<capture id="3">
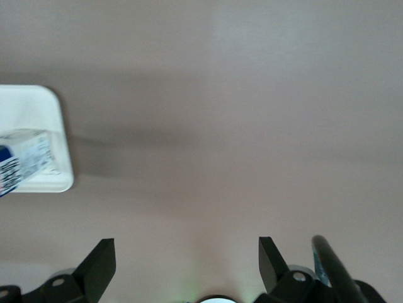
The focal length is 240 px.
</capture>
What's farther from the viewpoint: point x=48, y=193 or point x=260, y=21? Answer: point x=48, y=193
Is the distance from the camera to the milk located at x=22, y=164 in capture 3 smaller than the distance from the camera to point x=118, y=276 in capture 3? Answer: yes
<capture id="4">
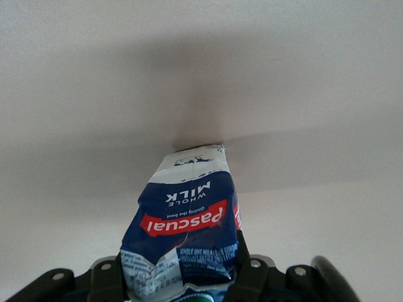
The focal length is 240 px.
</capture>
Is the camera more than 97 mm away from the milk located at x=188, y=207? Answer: yes
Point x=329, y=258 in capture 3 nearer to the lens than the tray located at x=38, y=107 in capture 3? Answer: yes
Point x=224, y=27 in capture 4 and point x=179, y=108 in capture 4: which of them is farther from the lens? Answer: point x=179, y=108 in capture 4
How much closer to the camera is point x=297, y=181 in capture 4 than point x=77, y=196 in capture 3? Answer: 221 mm
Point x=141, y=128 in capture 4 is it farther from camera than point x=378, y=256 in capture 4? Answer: no
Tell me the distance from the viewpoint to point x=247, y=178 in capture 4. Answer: approx. 316 mm
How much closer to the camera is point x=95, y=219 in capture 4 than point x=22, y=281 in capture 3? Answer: 244 mm
